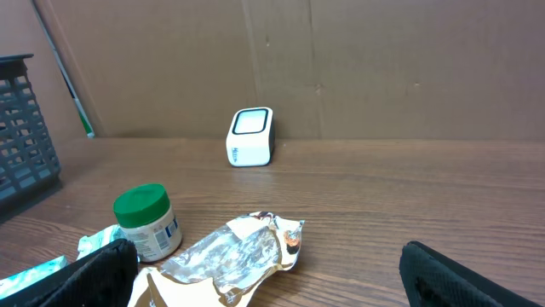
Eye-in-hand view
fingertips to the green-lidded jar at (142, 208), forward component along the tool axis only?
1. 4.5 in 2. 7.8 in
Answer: 2.
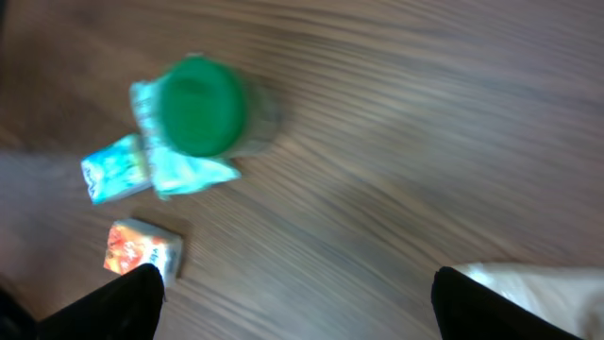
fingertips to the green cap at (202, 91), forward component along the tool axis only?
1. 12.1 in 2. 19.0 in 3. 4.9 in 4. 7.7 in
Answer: 3.
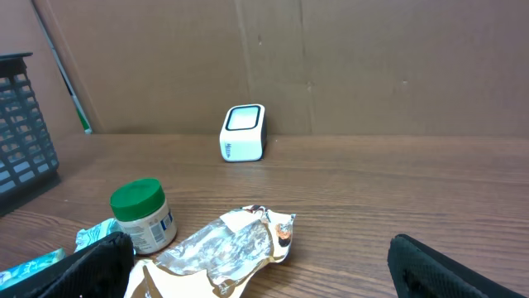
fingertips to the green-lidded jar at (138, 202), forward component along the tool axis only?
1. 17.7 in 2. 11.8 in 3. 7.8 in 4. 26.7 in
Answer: 3.
